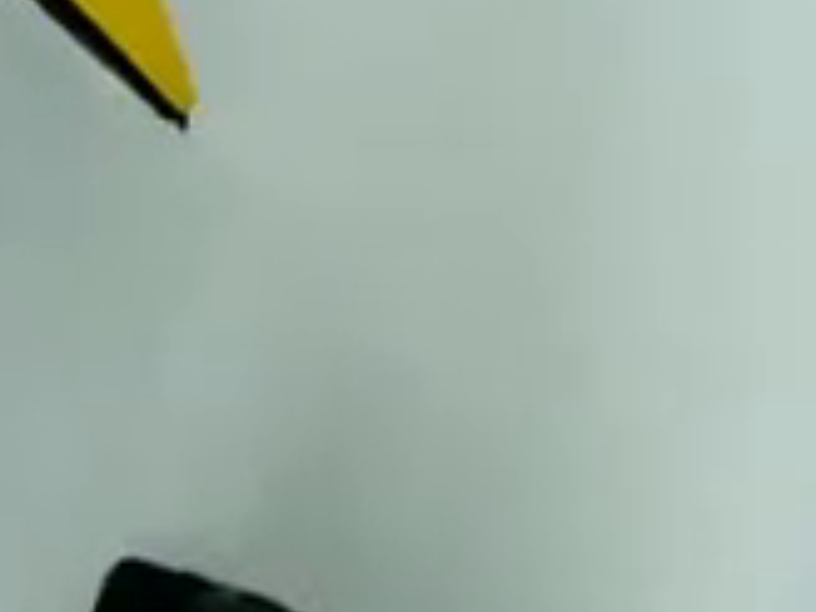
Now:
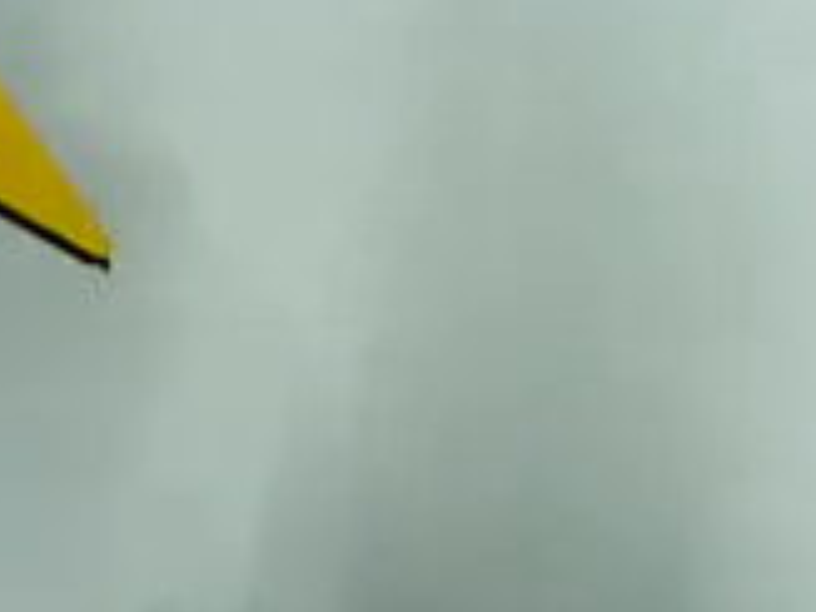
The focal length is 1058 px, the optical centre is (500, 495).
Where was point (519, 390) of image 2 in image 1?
[535, 404]
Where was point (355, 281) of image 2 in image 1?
[403, 272]
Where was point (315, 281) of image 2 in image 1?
[366, 263]
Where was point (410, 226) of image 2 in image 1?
[463, 236]
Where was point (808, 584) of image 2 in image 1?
out of view
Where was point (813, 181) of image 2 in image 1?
out of view
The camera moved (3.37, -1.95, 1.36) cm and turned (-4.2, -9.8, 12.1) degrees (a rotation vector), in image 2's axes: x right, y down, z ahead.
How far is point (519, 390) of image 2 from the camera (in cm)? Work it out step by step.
In image 1: (535, 404)
Lens distortion: small
Without the rotation = (535, 404) rotated by (4.2, 9.8, -12.1) degrees = (690, 298)
Disparity in x = 690 - 519 = 171 px
Pixels from centre = 690 - 500 = 190 px
Depth = (focal length * move right - pixels from centre * move ahead) / disparity = (1058 * 3.37 - 190 * 1.36) / 171 = (3565.46 - 258.4) / 171 = 3307.06 / 171 = 19.3 cm
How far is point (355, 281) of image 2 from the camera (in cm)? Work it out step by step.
In image 1: (403, 272)
Lens distortion: small
Without the rotation = (403, 272) rotated by (4.2, 9.8, -12.1) degrees = (530, 198)
Disparity in x = 530 - 355 = 175 px
Pixels from centre = 530 - 500 = 30 px
Depth = (focal length * move right - pixels from centre * move ahead) / disparity = (1058 * 3.37 - 30 * 1.36) / 175 = (3565.46 - 40.8) / 175 = 3524.66 / 175 = 20.1 cm
